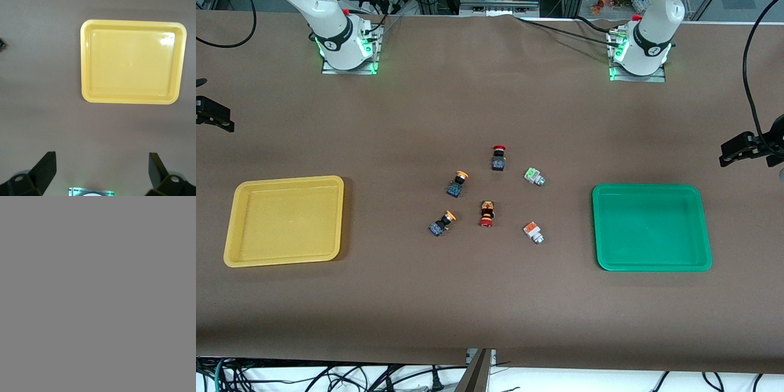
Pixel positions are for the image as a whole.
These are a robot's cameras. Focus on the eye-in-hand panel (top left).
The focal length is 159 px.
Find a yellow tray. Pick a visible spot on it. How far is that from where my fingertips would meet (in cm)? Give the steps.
Where the fingertips would meet: at (104, 156), depth ≈ 16.4 cm
Yellow tray: at (132, 61), depth ≈ 53.8 cm
Ahead = object depth - fingertip depth = 53.8 - 16.4 = 37.4 cm
Right of the fingertips ≈ 7.3 cm
Down from the fingertips ≈ -18.6 cm
Distance = √(ahead² + right² + down²) = √(37.4² + 7.3² + (-18.6)²) = 42.4 cm
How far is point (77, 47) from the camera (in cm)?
52.6
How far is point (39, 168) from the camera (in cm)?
11.9
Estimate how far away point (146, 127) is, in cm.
59.7
